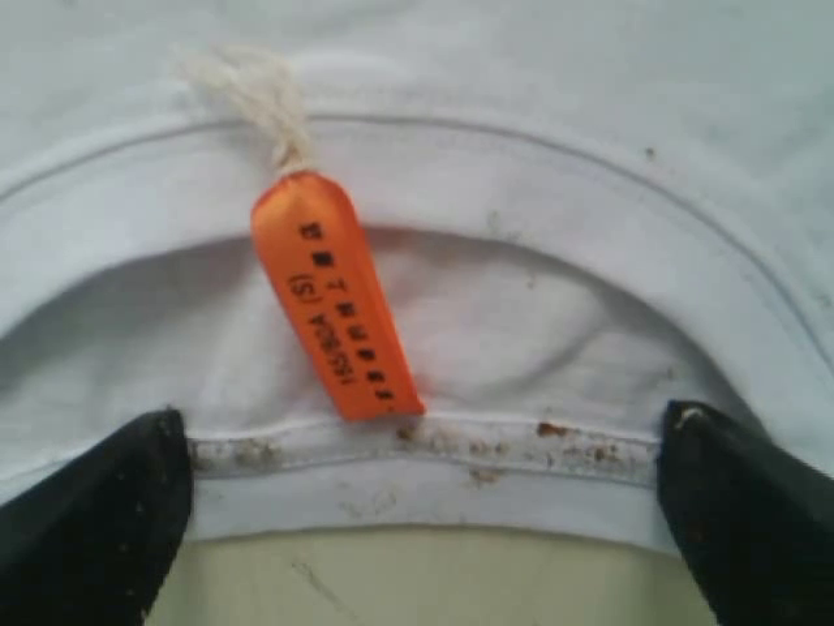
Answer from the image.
How far into the scene is the ribbed collar at [430, 472], counting from the camera?
(A) 231 mm
(B) 422 mm
(C) 772 mm
(D) 126 mm
(D)
Guess how far the orange neck tag at [332, 300] is from the lens.
(A) 154 mm
(B) 97 mm
(B)
Looking through the gripper camera, what's the vertical distance between the gripper's aim line and the orange neck tag at [332, 300]?
(A) up by 35 mm
(B) down by 35 mm
(A)
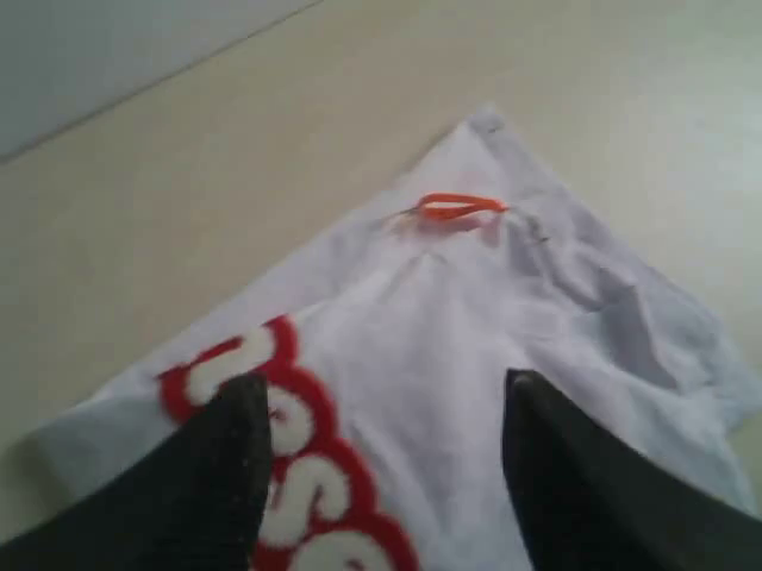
How far into the scene is the logo at [313, 457], counting from the camera?
(A) 621 mm
(B) 294 mm
(B)
Looking through the gripper camera, what's the vertical distance between the gripper's aim line and the logo at [313, 457]?
(A) up by 124 mm
(B) down by 124 mm
(B)
